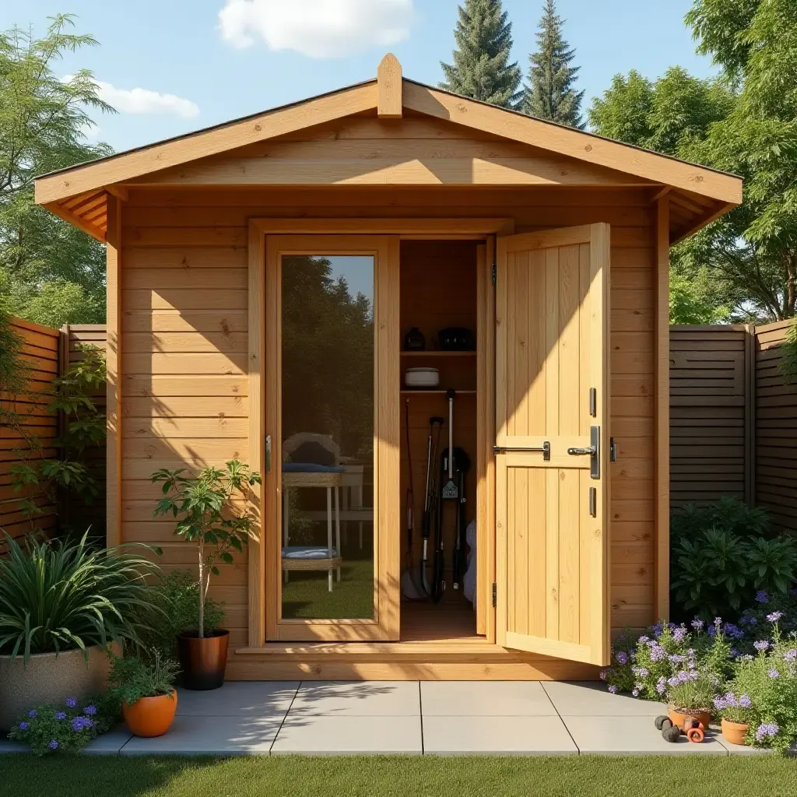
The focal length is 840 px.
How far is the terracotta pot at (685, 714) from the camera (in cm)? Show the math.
Opposite edges: (667, 714), (710, 720)
Actual size ≈ 18.3 cm
Size in pixels = sqrt((710 - 667)^2 + (720 - 714)^2) = 43 px
Depth = focal length * actual size / size in pixels = 840 * 18.3 / 43 = 357.5 cm
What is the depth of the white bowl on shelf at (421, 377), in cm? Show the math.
Opposite edges: (404, 377), (439, 377)
Actual size ≈ 23.2 cm
Size in pixels = 439 - 404 = 35 px
Depth = focal length * actual size / size in pixels = 840 * 23.2 / 35 = 556.8 cm
